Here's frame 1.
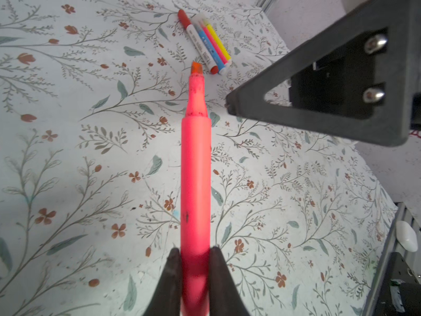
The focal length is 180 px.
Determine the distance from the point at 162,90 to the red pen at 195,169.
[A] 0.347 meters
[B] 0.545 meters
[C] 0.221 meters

[C]

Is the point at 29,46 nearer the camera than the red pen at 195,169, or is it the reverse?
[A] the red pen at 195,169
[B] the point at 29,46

[A]

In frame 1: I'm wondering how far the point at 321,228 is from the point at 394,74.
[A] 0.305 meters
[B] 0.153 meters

[A]

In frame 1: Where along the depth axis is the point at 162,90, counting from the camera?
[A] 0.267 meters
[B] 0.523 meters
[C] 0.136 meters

[A]

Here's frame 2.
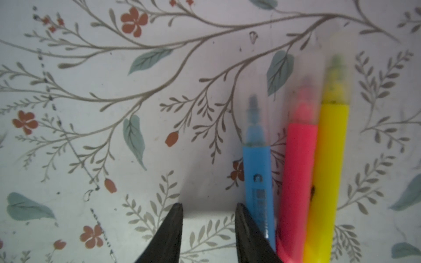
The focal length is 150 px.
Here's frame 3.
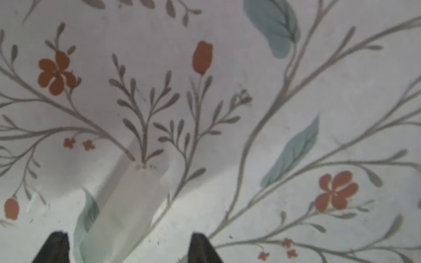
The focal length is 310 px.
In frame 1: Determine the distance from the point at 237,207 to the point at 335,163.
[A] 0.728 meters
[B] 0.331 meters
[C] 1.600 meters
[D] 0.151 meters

[B]

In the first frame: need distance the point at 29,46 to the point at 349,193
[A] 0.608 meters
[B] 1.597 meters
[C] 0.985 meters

[A]

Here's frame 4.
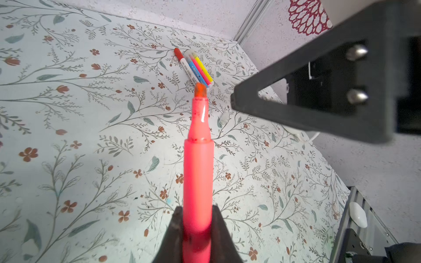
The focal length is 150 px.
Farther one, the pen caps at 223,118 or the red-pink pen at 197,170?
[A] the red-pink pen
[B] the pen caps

[B]

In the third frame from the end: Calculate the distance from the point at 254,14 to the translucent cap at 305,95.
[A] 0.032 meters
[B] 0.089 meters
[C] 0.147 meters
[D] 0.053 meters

[D]

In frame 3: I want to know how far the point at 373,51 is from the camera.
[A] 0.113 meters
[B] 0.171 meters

[A]

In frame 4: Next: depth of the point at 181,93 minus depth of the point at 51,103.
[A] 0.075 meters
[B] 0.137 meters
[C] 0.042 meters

[B]

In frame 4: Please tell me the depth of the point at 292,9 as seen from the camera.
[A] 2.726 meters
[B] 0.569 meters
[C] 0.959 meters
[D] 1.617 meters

[B]

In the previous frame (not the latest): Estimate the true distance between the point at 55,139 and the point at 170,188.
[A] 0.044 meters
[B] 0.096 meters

[A]

